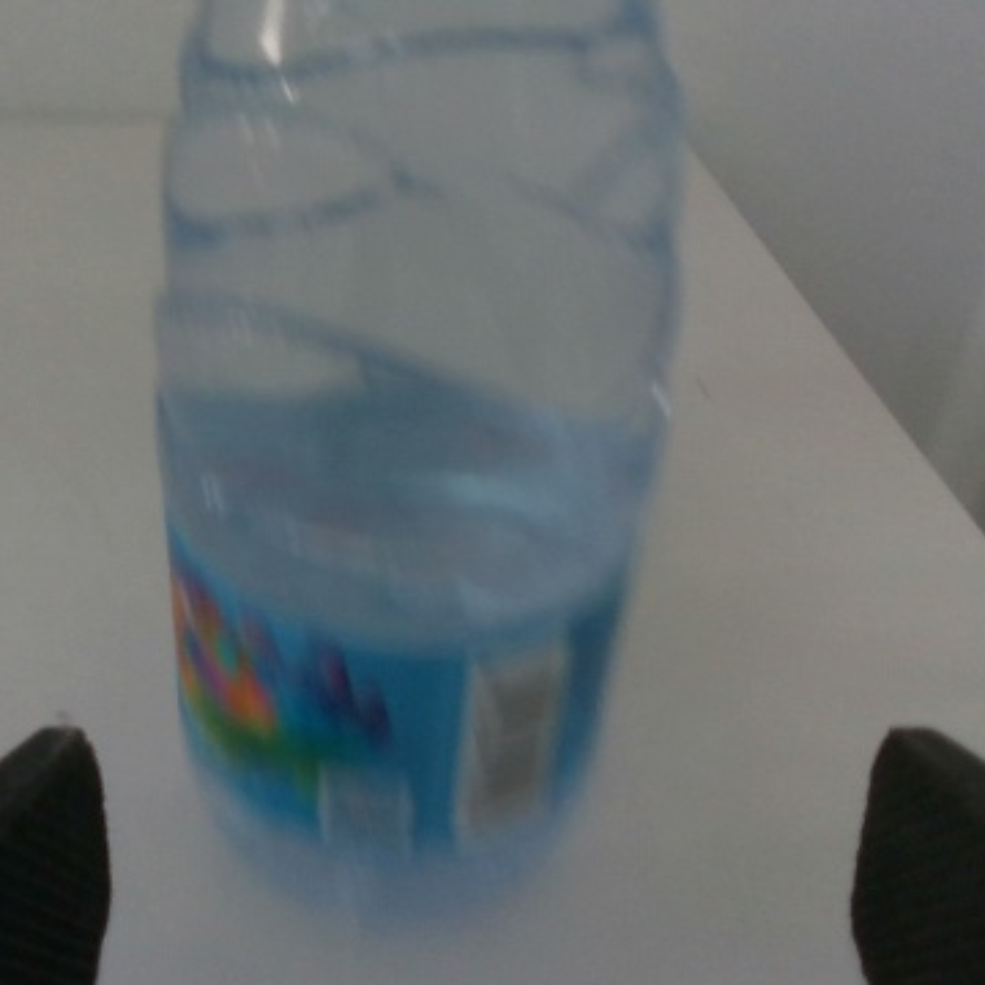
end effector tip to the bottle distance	3 centimetres
